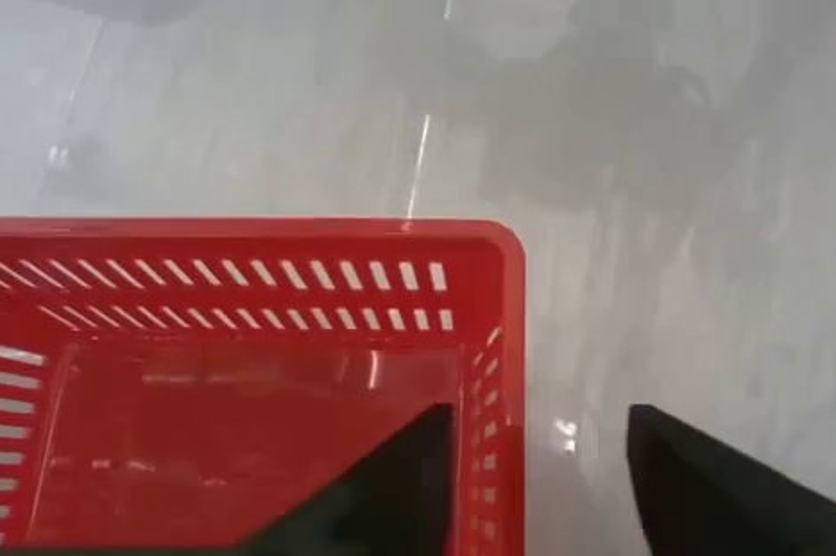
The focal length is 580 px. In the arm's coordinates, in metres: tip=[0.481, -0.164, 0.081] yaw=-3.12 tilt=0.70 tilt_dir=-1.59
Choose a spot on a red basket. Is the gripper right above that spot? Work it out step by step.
Red basket: at (129, 342)
Spot straight below the gripper: (516, 472)
Offset right in the image ≈ -0.120 m
Offset up in the image ≈ 0.038 m
Image right, in the arm's axes = (cos(yaw), sin(yaw)) = (cos(-3.12), sin(-3.12)) = (-1.000, -0.022)
Image up, in the arm's axes = (-sin(yaw), cos(yaw)) = (0.022, -1.000)
Move = offset right * image right + offset up * image up = -0.120 * (-1.000, -0.022) + 0.038 * (0.022, -1.000) = (0.121, -0.035) m
Target = tip + move = (0.481, -0.164) + (0.121, -0.035) = (0.602, -0.199) m
Distance to move = sqrt(0.121^2 + (-0.035)^2) = 0.126 m
Lined up (within 0.02 m)? 0.126 >= 0.02, so no
